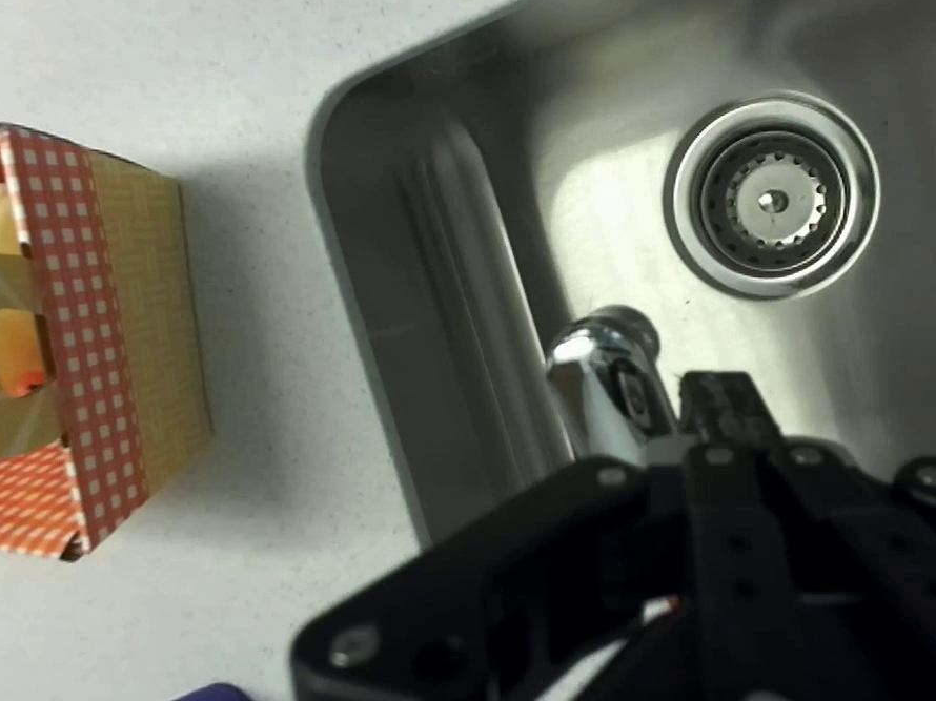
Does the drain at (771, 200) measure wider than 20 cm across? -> no
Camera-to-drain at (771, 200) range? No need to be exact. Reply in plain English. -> The camera is separated from the drain at (771, 200) by 46 cm.
